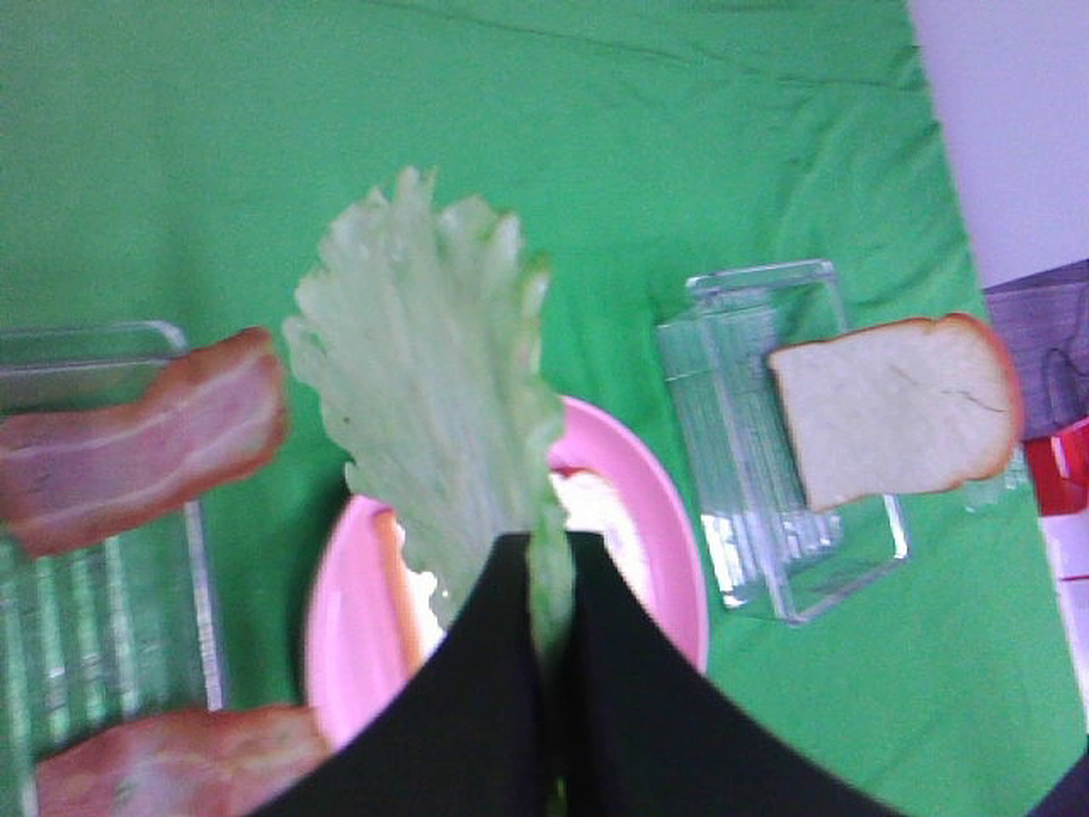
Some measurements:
Prompt: Tell me how far into the scene the bacon seen at [85, 475] sits, measured from the camera. Report lengths in centimetres. Leave out the unit.
Response: 29.3

Prompt: How far is the bread slice seen at [906, 407] from the lettuce seen at [414, 339]? Report lengths in centimetres. Leave out the unit.
Response: 42.8

Prompt: distance camera the lettuce seen at [414, 339]
Report lengths in centimetres. Leave out the unit.
Response: 14.0

Prompt: Do you know how wide the bread slice seen at [906, 407] is? Report lengths in centimetres. Leave out the unit.
Response: 13.5

Prompt: Tell me the distance between the camera and the pink plate seen at [353, 654]. Report lengths in centimetres. Leave out the unit.
Response: 34.0

